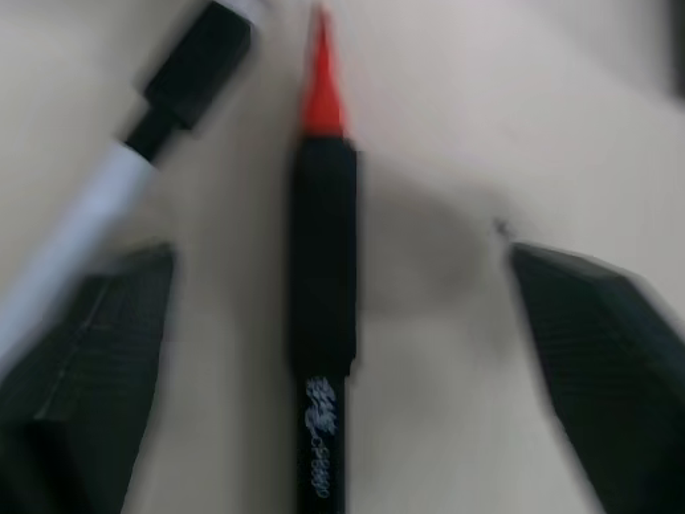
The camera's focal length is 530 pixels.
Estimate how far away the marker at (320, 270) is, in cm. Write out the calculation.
Physical size ≈ 1.3 cm
Edge pixels: (289, 270), (356, 271)
Size in the image = sqrt((356 - 289)^2 + (271 - 270)^2) = 67 px
Distance = focal length * physical size / size in the image = 530 * 1.3 / 67 = 10.3 cm
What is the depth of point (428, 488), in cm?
10.2
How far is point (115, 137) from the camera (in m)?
0.111
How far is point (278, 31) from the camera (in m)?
0.118
